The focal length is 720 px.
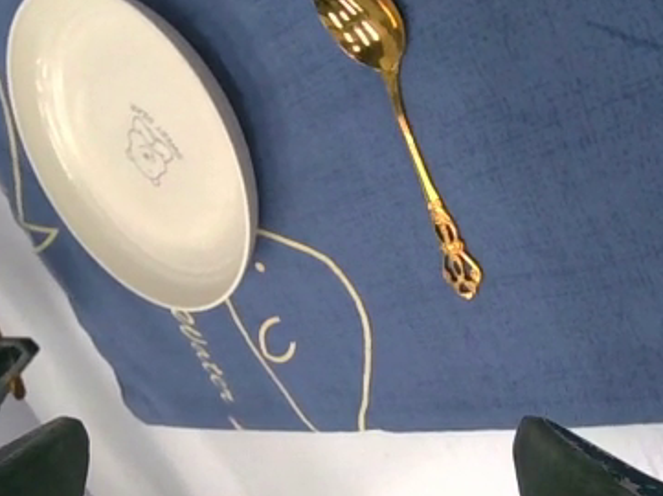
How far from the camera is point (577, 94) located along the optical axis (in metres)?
0.270

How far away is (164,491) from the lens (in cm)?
70.5

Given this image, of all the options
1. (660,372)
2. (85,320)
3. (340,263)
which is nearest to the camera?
(660,372)

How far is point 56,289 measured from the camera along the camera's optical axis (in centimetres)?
61.6

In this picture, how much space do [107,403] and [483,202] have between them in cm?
48.6

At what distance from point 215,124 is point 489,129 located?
0.132m

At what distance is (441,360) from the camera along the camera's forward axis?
0.378 m

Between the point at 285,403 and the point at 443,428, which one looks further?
the point at 285,403

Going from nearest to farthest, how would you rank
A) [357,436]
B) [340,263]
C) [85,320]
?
[340,263]
[357,436]
[85,320]

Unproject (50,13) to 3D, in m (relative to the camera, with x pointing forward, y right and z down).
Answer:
(0.406, -0.155, -0.128)

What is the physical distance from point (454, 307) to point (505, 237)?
0.052m

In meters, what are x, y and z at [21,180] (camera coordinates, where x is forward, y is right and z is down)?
(0.552, -0.237, -0.051)

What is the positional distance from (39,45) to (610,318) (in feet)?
1.139

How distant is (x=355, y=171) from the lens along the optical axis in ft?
1.151

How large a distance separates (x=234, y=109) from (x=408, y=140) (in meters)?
0.103

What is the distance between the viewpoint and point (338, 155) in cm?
35.1

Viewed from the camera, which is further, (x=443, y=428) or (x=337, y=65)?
(x=443, y=428)

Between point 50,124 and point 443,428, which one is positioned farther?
point 50,124

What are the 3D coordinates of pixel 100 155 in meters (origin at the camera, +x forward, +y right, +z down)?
(0.466, -0.148, -0.059)

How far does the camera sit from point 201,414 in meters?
0.566

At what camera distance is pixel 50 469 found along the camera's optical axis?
0.396 feet

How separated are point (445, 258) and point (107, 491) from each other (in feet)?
2.052

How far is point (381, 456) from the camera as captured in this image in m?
0.456
